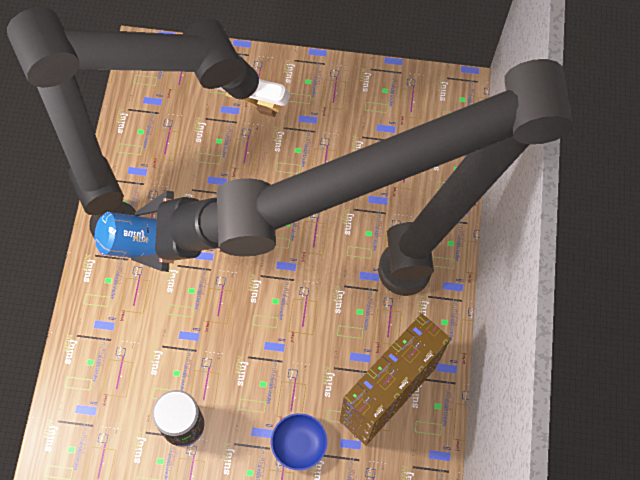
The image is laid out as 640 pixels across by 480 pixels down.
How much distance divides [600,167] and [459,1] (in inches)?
25.30

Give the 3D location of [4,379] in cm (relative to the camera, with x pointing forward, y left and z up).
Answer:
(238.9, 78.1, -34.5)

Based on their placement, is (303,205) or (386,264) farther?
(386,264)

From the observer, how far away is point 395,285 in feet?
5.607

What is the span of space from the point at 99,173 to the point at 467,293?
2.242ft

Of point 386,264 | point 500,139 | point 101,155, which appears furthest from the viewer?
point 386,264

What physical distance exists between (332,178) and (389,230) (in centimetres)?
46.6

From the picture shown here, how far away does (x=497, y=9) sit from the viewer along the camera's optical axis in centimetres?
281.0

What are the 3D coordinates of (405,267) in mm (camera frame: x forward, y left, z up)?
(1617, -143, -46)

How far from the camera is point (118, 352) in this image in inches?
66.65

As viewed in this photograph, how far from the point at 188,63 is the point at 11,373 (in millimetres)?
1328

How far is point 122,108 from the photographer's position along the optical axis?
187.0cm

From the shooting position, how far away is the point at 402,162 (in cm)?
119.7

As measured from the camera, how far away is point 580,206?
258.4 cm

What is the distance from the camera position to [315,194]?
1213 mm

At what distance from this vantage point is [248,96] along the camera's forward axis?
1.510 metres

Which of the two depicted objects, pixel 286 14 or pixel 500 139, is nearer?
pixel 500 139
